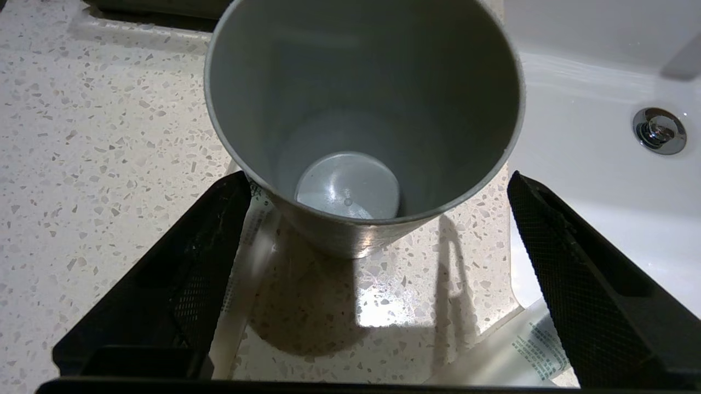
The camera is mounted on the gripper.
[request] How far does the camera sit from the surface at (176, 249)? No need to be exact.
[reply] 8 cm
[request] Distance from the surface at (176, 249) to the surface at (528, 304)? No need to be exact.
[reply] 17 cm
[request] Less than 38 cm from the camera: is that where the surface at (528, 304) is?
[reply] yes
